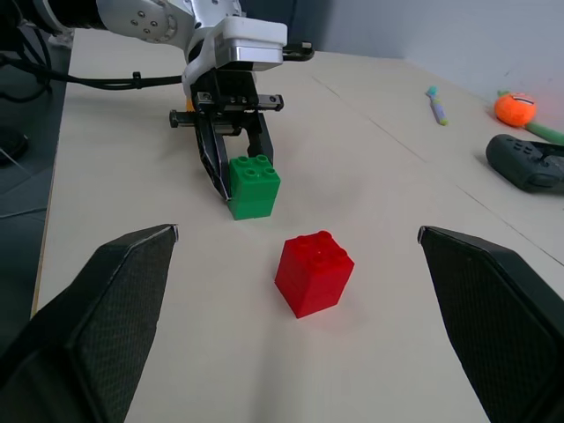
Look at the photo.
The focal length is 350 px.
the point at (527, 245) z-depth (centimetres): 32
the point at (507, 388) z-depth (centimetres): 6
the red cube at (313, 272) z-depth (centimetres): 19
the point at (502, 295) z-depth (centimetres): 7
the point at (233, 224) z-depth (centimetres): 26
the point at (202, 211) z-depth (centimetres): 27
